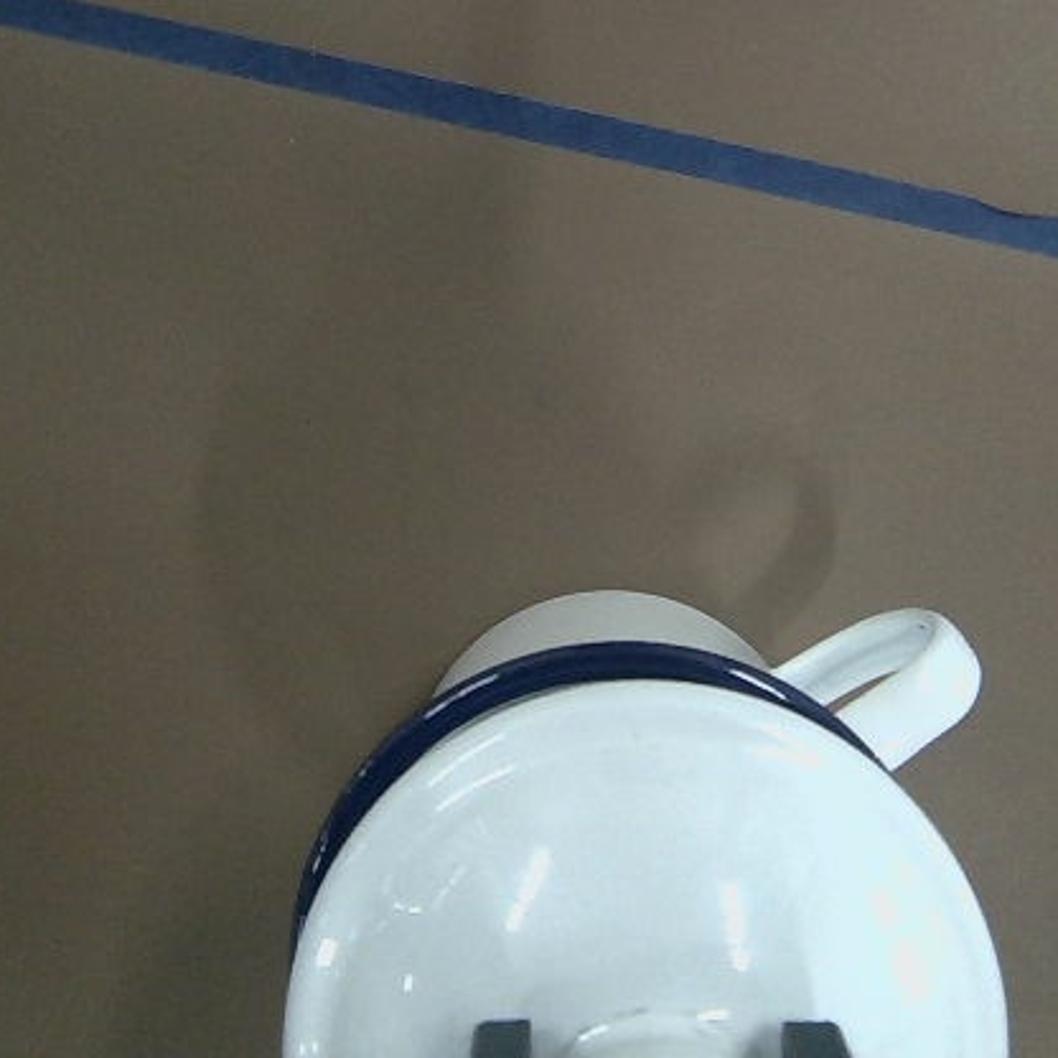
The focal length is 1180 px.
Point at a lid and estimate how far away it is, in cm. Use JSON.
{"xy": [611, 855], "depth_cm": 15.6}
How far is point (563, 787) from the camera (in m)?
0.158
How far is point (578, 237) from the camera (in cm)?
28.5
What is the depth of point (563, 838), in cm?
15.7
